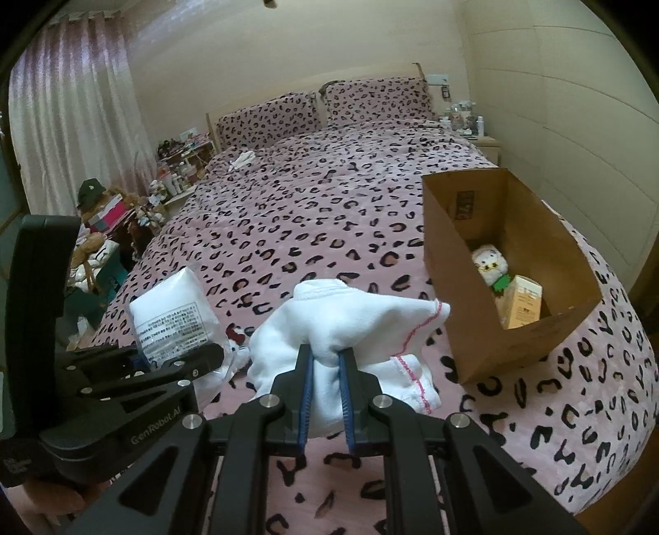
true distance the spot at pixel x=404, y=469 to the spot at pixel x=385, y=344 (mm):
73
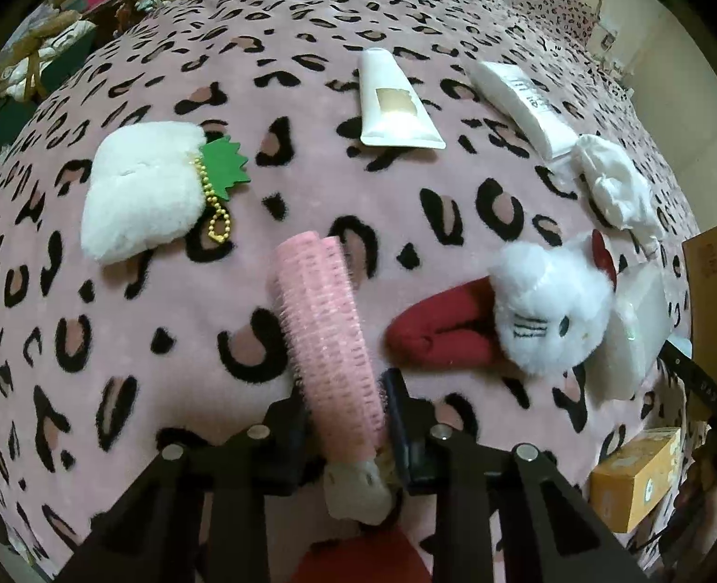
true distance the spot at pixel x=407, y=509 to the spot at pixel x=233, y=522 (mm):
89
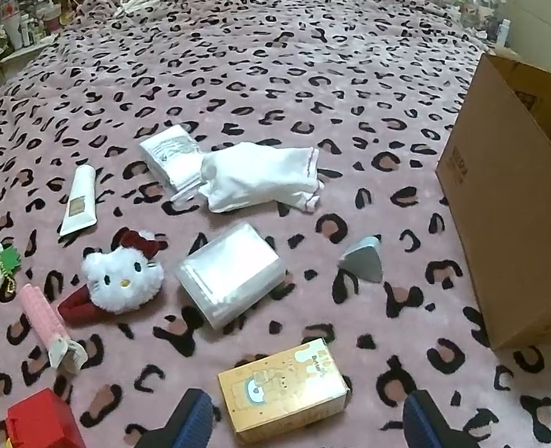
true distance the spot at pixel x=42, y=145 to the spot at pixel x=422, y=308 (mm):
563
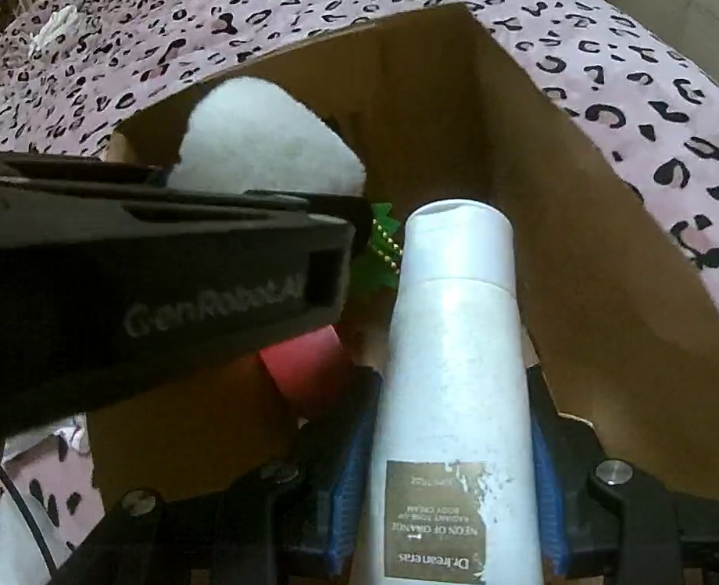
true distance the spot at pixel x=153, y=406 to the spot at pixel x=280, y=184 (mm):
74
